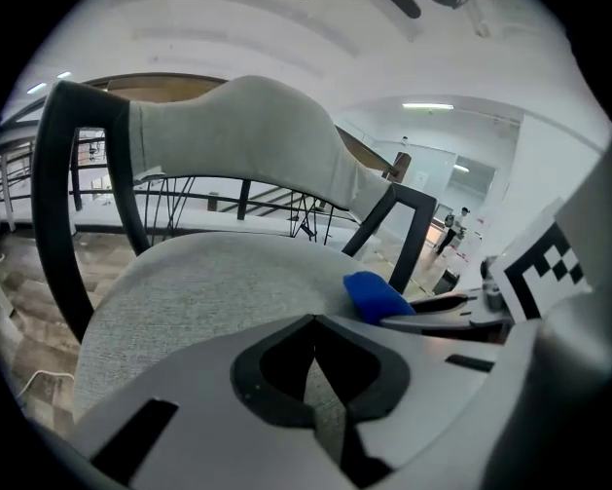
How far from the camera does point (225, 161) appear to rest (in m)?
0.264

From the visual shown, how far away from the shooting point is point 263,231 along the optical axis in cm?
109.1

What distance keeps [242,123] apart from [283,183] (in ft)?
0.560

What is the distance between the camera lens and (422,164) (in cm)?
263.8

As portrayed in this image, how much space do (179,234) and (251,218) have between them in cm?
54.9

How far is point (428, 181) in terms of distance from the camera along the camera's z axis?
8.515ft

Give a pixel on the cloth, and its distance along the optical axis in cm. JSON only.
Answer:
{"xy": [376, 297], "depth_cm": 14.7}

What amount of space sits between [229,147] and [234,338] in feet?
1.108

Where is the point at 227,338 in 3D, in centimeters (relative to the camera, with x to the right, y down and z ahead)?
(-4.5, 5.3, 7.0)

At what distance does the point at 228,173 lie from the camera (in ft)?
0.928

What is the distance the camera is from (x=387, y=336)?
0.068 m

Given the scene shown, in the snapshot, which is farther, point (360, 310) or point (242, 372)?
point (360, 310)

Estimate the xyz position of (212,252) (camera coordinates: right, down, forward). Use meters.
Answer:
(-0.135, 0.011, 0.193)

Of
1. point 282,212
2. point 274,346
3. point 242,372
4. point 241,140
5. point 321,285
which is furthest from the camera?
point 282,212

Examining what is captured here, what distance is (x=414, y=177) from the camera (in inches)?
112.06

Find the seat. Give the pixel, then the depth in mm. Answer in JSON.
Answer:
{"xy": [211, 289], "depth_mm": 137}

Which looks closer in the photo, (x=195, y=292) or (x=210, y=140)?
(x=195, y=292)

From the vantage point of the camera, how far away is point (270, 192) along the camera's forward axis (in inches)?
95.83

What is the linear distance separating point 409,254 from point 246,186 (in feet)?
3.394
